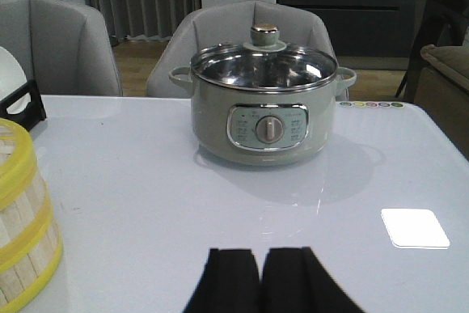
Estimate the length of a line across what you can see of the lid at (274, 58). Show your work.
Actual size ≈ 23.0 cm
Opposite edges: (198, 54), (336, 62)
Size in pixels = sqrt((336 - 198)^2 + (62 - 54)^2) = 138 px
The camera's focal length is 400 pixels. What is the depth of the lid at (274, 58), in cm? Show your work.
Distance from the camera = focal length * actual size / size in pixels = 400 * 23.0 / 138 = 66.7 cm
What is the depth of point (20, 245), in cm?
39.3
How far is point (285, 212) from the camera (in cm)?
55.0
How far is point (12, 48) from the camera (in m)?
0.962
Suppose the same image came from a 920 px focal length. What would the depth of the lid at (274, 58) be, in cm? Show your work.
Distance from the camera = focal length * actual size / size in pixels = 920 * 23.0 / 138 = 153.3 cm
